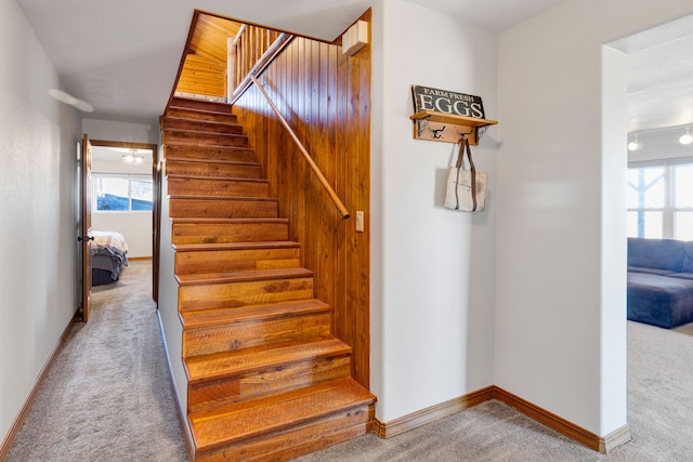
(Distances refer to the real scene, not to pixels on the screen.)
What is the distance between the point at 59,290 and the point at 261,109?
7.77ft

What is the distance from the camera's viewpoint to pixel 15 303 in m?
2.09

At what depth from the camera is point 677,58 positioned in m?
2.72

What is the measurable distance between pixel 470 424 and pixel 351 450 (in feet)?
2.28

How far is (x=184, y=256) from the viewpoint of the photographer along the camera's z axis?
272 cm

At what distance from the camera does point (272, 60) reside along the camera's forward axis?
3.67 metres

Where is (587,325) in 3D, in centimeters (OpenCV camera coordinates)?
(121, 47, 202)

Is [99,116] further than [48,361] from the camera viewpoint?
Yes

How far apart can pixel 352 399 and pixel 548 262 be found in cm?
129

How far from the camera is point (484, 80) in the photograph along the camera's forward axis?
2.41 metres

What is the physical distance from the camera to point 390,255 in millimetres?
2062

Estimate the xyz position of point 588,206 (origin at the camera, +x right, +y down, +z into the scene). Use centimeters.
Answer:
(120, -12, 200)

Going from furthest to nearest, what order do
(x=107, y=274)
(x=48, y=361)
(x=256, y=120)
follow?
(x=107, y=274)
(x=256, y=120)
(x=48, y=361)

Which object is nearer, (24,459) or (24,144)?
(24,459)

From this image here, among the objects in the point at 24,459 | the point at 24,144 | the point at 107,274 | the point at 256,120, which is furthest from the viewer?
the point at 107,274

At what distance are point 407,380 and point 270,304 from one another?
102 cm

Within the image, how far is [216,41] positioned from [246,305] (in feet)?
16.6

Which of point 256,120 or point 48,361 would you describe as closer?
point 48,361

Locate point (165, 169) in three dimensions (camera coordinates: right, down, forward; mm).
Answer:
(-1656, -564, 3676)

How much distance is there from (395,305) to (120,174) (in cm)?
895

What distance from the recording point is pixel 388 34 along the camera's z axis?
2.03m

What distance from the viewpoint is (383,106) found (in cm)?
203

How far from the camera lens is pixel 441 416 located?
2262mm
